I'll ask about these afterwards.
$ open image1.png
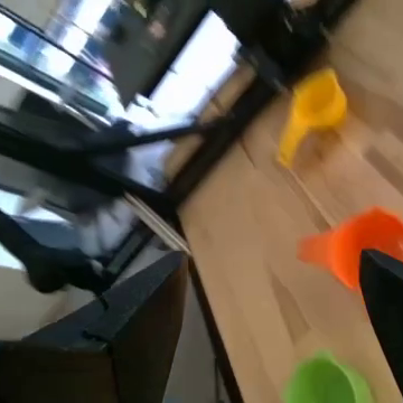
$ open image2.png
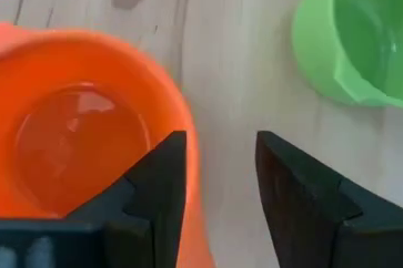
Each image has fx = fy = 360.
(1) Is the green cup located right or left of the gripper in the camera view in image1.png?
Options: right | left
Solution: right
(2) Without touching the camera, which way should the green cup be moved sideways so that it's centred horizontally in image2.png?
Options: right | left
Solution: left
